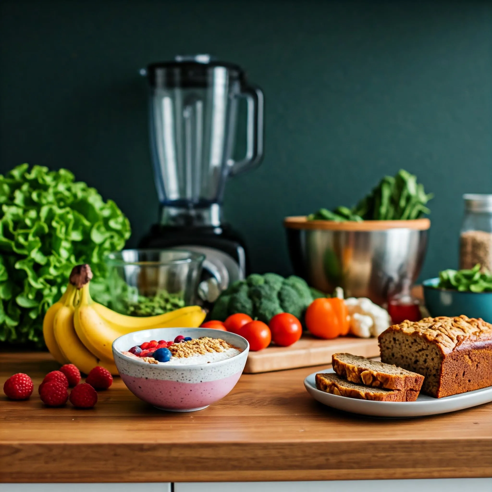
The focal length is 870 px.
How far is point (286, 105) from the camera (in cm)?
143.4
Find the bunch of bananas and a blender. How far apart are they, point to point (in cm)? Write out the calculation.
Bunch of bananas: pixel (99, 325), depth ≈ 101.5 cm
Blender: pixel (200, 159), depth ≈ 135.1 cm
Offset in the image plane ≈ 25.0 cm
Depth offset = 135.1 - 101.5 = 33.6 cm
Total distance = sqrt(offset in the image plane^2 + depth offset^2) = sqrt(25.0^2 + 33.6^2) = 41.9 cm
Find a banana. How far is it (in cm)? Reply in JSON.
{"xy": [107, 331], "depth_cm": 101.8}
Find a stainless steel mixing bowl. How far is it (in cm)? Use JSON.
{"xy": [357, 254], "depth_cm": 125.3}
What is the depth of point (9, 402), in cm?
94.4
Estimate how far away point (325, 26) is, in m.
1.42
